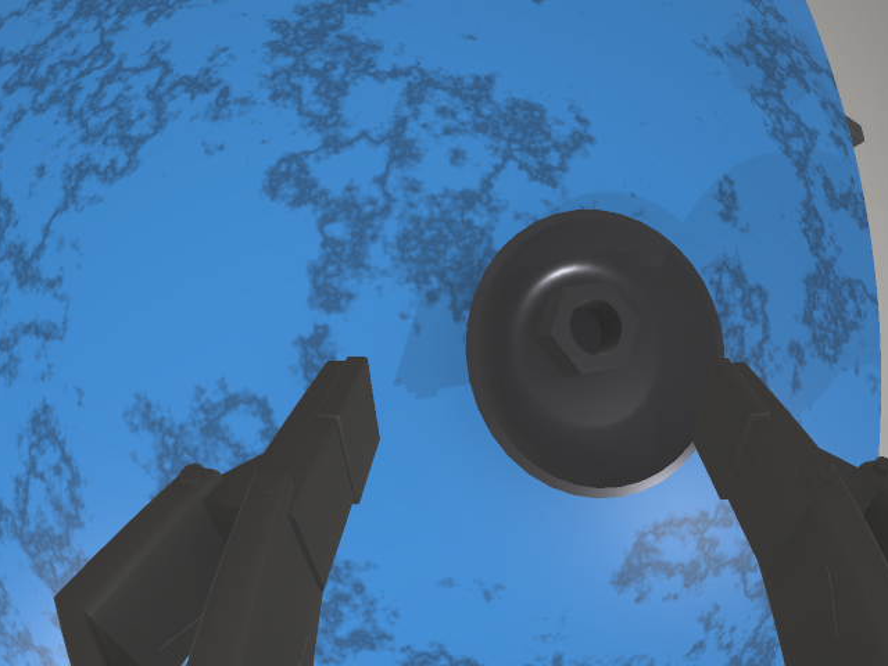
- the bowl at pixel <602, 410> z distance from camera: 5.8 inches
- the bowl left or right of hand: Right
- TCP correction for the spot at pixel <579, 171>: 0.7 inches right and 1.7 inches up
- fingertips to the spot at pixel <429, 323> along approach axis: 1.4 inches
- the spot at pixel <429, 323> in-plane end effector correction: 1.2 inches left and 0.1 inches up
- Image vertical correction to aim the fingers at the bowl: Down
- the spot at pixel <447, 507> gripper-relative location: 1.0 inches left, 1.7 inches down and 0.2 inches forward
- viewer distance to the spot at pixel <579, 171>: 6.5 inches
